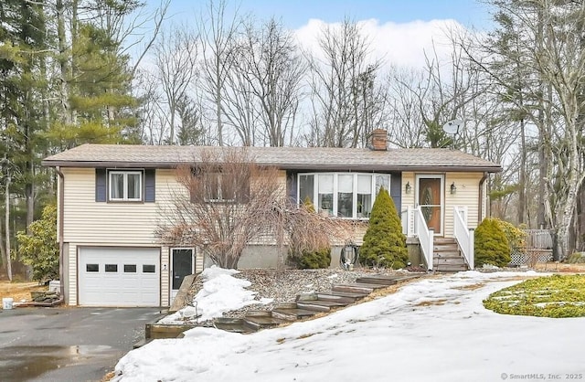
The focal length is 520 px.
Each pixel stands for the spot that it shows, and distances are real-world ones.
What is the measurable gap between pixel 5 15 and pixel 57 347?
68.2 ft

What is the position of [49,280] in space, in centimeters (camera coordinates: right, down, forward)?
(-843, 310, 1802)

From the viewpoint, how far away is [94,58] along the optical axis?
23.8 meters

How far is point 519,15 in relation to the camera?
20641mm

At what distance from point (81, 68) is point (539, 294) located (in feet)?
73.7

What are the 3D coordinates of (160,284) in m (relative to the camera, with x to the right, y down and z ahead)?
(-4.16, 2.95, 16.33)

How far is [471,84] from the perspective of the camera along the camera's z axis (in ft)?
99.1

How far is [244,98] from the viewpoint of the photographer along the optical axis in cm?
3184

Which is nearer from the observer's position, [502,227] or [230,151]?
[230,151]

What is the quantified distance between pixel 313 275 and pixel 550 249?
14.5 m

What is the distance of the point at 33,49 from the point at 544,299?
84.8 ft

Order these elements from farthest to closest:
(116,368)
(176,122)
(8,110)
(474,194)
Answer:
(176,122) → (8,110) → (474,194) → (116,368)

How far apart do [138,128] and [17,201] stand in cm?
848

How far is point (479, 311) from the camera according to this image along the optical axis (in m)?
6.38

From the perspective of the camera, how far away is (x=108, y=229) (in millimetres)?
16109

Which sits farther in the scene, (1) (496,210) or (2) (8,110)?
(1) (496,210)

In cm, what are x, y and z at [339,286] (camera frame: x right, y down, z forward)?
(93, 188, 1020)

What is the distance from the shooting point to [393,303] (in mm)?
7824

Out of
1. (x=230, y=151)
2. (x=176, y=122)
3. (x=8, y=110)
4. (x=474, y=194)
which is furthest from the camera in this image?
(x=176, y=122)

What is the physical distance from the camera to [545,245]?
908 inches

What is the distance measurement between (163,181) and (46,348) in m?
7.16

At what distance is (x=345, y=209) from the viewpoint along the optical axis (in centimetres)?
1577

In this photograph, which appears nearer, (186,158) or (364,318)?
(364,318)
